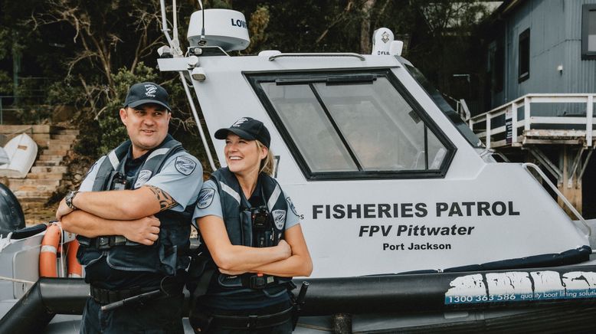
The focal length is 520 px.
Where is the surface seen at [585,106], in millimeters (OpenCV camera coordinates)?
(7401, -1567, 13305)

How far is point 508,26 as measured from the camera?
1789 centimetres

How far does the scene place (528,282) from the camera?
2.83m

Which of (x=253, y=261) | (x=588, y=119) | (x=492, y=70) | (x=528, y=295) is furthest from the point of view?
(x=492, y=70)

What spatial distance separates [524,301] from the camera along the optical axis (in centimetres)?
283

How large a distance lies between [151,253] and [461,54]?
59.4 feet

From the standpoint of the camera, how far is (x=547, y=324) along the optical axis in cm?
288

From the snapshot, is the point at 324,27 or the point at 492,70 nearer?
the point at 324,27

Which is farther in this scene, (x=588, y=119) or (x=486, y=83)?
(x=486, y=83)

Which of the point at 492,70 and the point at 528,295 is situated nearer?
the point at 528,295

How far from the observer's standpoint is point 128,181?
219cm

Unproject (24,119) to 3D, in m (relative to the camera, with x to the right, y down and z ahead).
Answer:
(-8.61, -1.51, 16.31)

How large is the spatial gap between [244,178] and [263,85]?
105cm

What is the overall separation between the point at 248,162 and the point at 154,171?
1.29 ft

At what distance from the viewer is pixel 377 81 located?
307 centimetres

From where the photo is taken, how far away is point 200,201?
2117 mm

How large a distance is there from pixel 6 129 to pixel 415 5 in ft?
41.8

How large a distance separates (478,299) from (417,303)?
1.10 ft

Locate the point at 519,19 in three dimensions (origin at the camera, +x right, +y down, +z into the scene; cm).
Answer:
(723, -483, 1692)

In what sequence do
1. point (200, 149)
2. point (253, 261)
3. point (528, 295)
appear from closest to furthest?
point (253, 261) < point (528, 295) < point (200, 149)

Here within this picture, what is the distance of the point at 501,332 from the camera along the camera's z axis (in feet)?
9.46

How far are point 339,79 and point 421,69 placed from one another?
580 inches

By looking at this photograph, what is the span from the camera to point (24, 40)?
16141 mm
